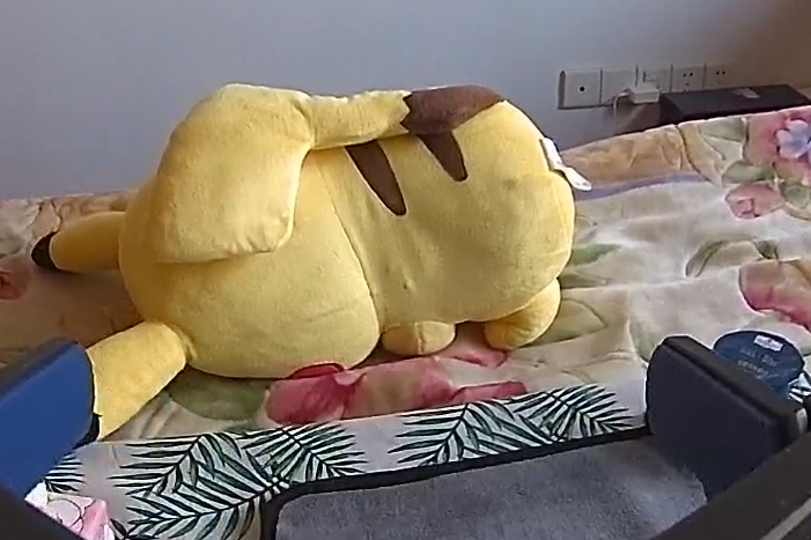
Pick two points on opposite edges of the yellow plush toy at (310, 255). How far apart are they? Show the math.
Physical size ≈ 22.3 cm
Endpoints: (276, 88), (333, 368)
Size in the image = √((333 - 276)² + (368 - 88)²) = 286 px
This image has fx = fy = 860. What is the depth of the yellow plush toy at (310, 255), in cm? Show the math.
Depth = focal length × physical size / size in the image = 860 × 22.3 / 286 = 67.1 cm
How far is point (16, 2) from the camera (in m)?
1.51
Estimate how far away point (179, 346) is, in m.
0.62
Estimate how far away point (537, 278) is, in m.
0.69
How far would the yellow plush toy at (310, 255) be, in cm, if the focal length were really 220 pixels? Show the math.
Depth = focal length × physical size / size in the image = 220 × 22.3 / 286 = 17.2 cm
